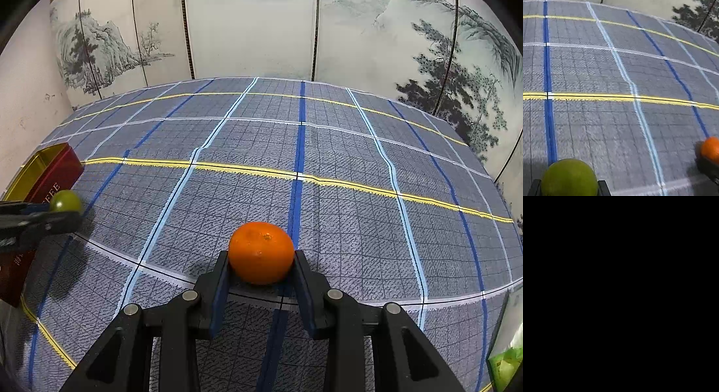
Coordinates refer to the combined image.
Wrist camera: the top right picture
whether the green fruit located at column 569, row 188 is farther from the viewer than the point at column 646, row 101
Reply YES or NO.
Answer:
NO
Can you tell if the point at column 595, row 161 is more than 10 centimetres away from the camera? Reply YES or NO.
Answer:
YES
